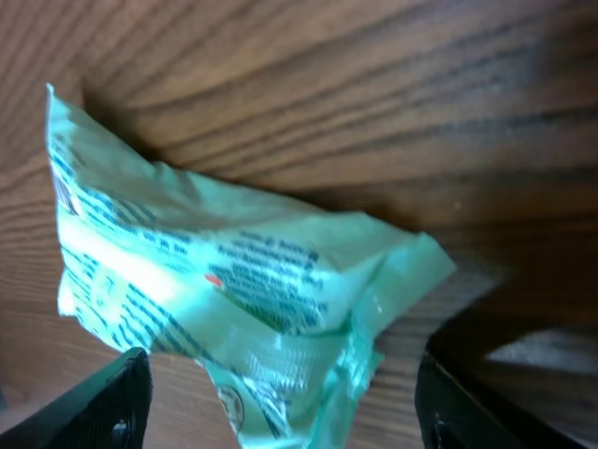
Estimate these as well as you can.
Operator: how far left-right is the wipes packet relative to the hand
Tell me briefly.
Robot: Estimate: 8 millimeters to the left.
Operator: In the tool frame, what's the up-or-down component of the offset to the wipes packet from the tool axis? Answer in a sentence.
Robot: Jog 23 millimeters up.
